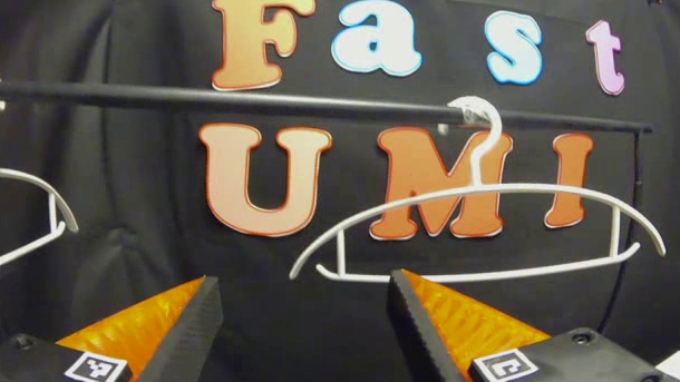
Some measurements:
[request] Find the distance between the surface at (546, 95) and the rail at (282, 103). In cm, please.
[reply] About 86.3 centimeters apart.
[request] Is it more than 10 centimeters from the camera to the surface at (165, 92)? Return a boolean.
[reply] true
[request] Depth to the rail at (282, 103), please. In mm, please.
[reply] 223 millimeters.
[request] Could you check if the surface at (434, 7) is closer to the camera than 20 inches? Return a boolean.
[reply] false
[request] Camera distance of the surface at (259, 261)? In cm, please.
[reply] Looks like 77.3 centimeters.
